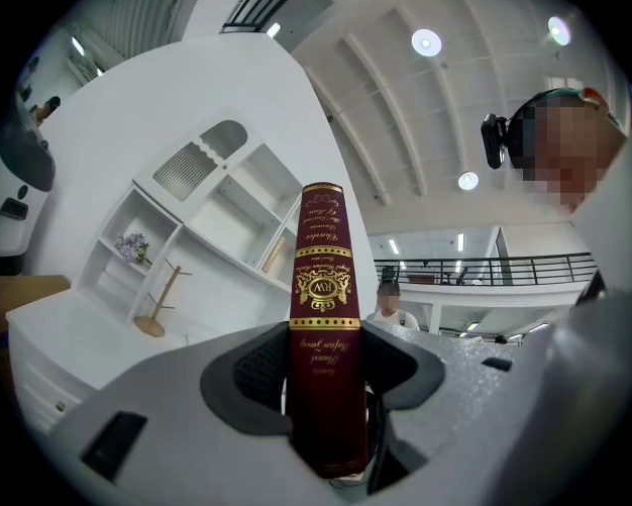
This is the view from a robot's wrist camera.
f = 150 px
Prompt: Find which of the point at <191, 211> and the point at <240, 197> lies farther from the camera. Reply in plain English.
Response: Ranking the point at <191, 211> and the point at <240, 197> by depth, the farther comes out as the point at <240, 197>.

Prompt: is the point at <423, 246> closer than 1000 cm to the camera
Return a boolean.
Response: true

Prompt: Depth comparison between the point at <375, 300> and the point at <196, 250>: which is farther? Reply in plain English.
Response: Comparing how far the point at <375, 300> and the point at <196, 250> are from the camera, the farther is the point at <375, 300>.

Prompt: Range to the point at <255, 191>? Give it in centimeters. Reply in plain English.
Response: Along the camera's viewing axis, the point at <255, 191> is 97.2 cm out.

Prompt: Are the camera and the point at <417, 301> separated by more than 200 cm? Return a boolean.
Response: true

